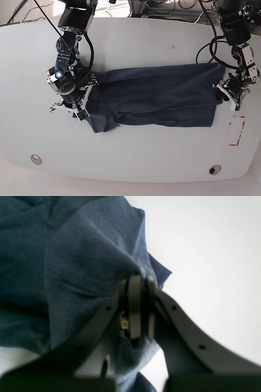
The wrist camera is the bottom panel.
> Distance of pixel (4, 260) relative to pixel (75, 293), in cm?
8.8 cm
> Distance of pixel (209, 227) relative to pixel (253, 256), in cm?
16.6 cm
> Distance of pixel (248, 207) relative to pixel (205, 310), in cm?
32.1 cm
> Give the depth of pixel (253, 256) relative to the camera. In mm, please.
370 mm
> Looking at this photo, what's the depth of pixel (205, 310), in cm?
30.3 cm
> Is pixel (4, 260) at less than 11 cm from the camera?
No
